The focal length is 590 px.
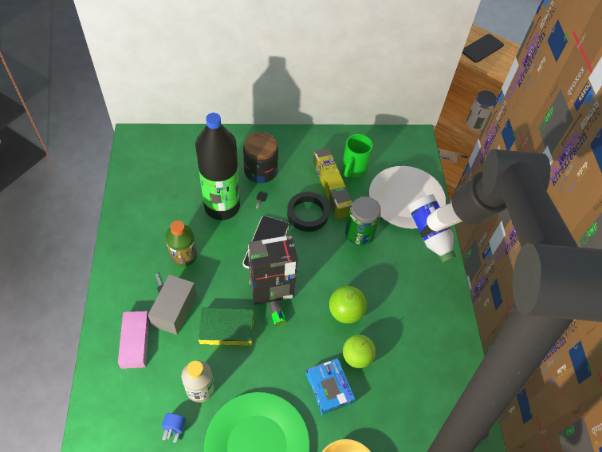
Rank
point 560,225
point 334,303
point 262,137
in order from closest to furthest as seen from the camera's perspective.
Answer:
point 560,225, point 334,303, point 262,137

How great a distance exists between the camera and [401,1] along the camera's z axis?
4.303 feet

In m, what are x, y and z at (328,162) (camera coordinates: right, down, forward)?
(0.071, -0.162, 1.502)

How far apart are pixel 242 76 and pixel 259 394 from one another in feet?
2.520

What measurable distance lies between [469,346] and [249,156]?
674 millimetres

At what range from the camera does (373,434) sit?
1.184m

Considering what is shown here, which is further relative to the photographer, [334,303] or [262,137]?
[262,137]

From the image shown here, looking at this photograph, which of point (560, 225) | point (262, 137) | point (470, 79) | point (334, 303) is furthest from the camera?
point (470, 79)

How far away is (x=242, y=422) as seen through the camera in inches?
46.44

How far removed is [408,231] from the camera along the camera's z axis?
57.28 inches

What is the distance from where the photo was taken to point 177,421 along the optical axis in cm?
113.8

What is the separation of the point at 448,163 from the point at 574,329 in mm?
1226

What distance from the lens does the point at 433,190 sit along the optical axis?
59.65 inches

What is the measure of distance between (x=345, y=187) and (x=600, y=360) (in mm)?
672

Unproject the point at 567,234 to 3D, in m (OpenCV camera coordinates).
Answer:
(0.288, 0.009, 0.634)

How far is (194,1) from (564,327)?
1037 mm

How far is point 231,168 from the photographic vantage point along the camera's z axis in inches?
51.22

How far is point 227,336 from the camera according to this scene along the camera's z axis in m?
1.250

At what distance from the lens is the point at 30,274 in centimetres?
230.6

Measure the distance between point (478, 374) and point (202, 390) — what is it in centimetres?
59.0

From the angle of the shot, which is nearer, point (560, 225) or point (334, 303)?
point (560, 225)

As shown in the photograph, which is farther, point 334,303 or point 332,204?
point 332,204

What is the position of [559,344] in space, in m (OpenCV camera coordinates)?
(0.566, 0.259, 1.285)
